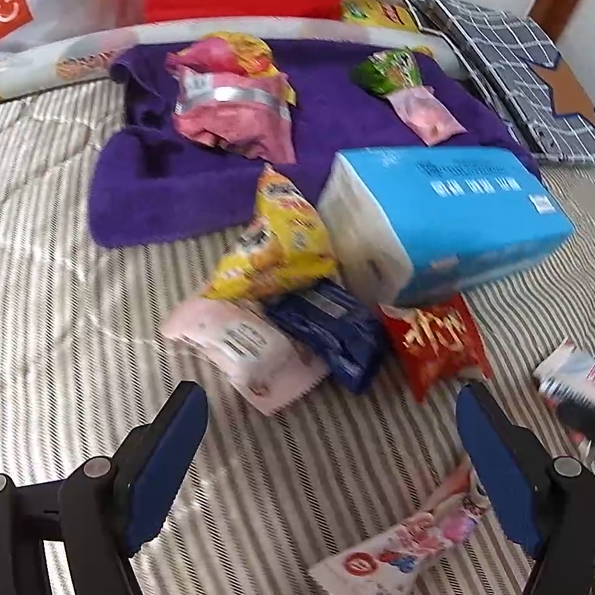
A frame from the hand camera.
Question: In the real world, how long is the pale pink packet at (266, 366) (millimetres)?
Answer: I'd put the pale pink packet at (266, 366) at 72 millimeters.

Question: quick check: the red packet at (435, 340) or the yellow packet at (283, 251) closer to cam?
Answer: The yellow packet is nearer the lens.

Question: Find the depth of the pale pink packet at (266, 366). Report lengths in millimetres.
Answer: Depth: 173 millimeters.

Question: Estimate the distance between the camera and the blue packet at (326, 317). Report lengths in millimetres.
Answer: About 193 millimeters.

